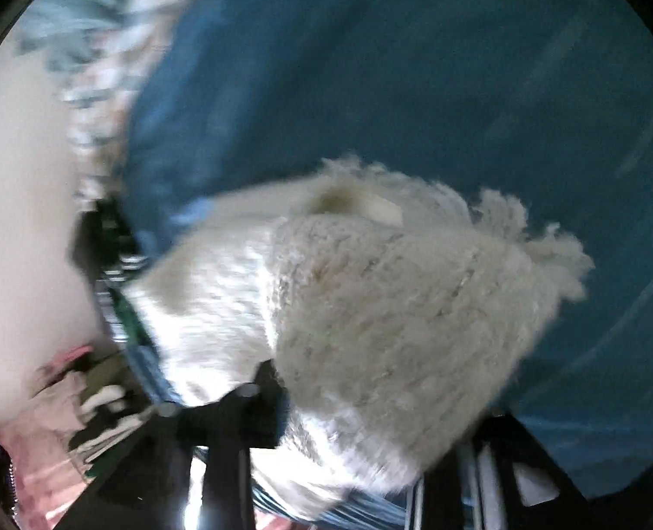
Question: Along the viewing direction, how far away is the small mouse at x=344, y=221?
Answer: I can't tell, because I don't see any small mouse.

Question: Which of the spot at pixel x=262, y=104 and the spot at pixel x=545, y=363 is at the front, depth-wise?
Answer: the spot at pixel x=545, y=363

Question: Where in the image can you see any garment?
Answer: x=375, y=307

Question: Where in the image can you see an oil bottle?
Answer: I can't see the oil bottle here.

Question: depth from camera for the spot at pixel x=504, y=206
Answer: 61 mm

